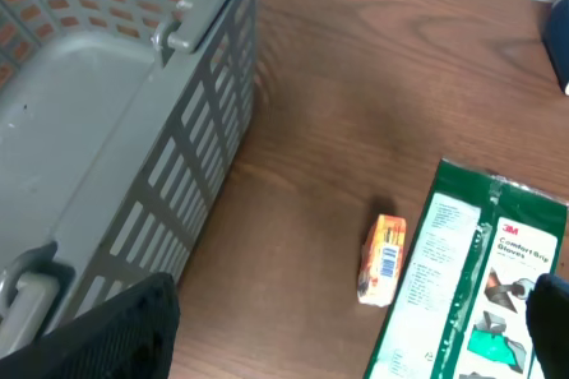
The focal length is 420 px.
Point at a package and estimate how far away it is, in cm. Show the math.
Pixel: (382, 259)
Edge pixels: (375, 304), (388, 215)
Size in the image = √((388 - 375)² + (304 - 215)²) = 90 px
Real size ≈ 7.7 cm
Depth = focal length × real size / size in the image = 420 × 7.7 / 90 = 35.9 cm
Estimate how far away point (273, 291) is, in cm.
39.0
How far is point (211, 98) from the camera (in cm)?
26.0
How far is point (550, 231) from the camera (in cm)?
41.7
